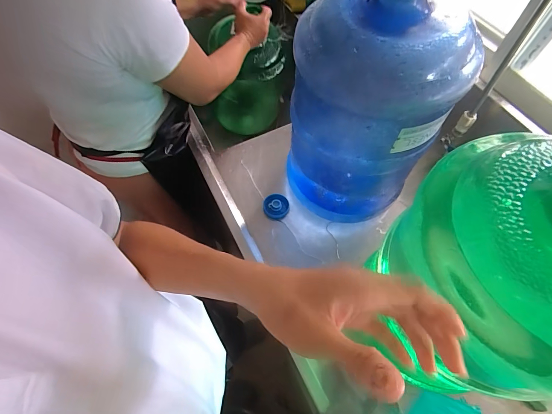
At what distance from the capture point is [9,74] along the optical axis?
21.86 inches

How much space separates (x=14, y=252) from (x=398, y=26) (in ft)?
1.480

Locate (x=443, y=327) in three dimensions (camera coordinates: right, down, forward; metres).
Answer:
(0.118, 0.085, 0.220)

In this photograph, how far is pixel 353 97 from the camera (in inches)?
15.28

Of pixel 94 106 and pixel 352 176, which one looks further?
pixel 94 106

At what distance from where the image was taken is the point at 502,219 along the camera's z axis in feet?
0.834

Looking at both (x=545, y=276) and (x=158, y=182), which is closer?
(x=545, y=276)

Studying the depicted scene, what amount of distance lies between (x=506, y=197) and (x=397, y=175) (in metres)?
0.268

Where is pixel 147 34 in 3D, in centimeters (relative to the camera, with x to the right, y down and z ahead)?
(-21.0, -28.1, 50.7)

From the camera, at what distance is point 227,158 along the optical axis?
763 millimetres

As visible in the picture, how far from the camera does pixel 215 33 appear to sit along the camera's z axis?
37.80 inches

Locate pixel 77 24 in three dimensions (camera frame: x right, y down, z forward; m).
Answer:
(-0.308, -0.284, 0.483)

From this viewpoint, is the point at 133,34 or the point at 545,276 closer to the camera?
the point at 545,276

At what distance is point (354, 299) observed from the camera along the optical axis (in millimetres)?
215

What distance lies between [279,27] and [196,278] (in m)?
0.880

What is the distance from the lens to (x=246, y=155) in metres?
0.763

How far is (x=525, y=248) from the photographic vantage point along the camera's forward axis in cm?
24.4

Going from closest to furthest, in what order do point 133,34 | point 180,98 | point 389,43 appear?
point 389,43 → point 133,34 → point 180,98

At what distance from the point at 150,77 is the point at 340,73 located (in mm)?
349

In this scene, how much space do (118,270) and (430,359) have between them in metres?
0.297

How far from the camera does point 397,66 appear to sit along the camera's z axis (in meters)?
0.355

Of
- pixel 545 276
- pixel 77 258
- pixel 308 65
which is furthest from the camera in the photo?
pixel 308 65
